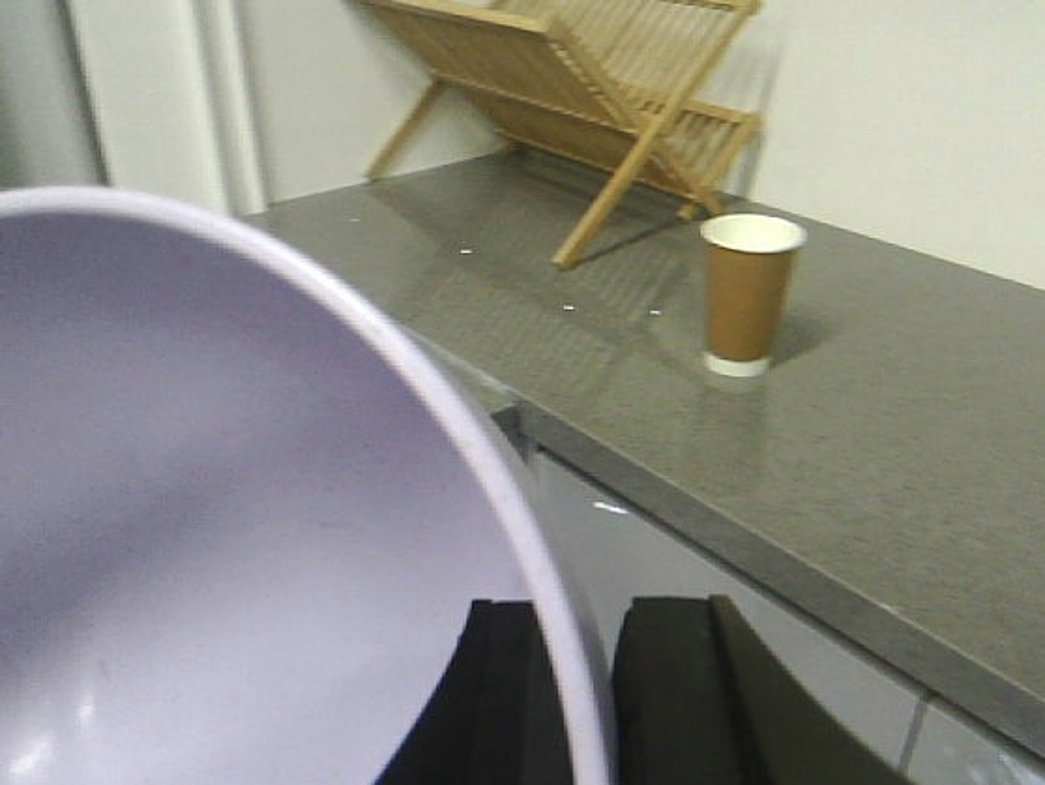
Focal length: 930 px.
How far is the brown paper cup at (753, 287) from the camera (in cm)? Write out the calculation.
Physical size ≈ 14.9 cm
Endpoints: (753, 214), (753, 373)
Apparent size = 373 − 214 = 159 px
Depth = focal length × physical size ÷ apparent size = 930 × 14.9 ÷ 159 = 87.2 cm
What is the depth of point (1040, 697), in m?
0.55
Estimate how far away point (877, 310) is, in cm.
101.0
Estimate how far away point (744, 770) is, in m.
0.08
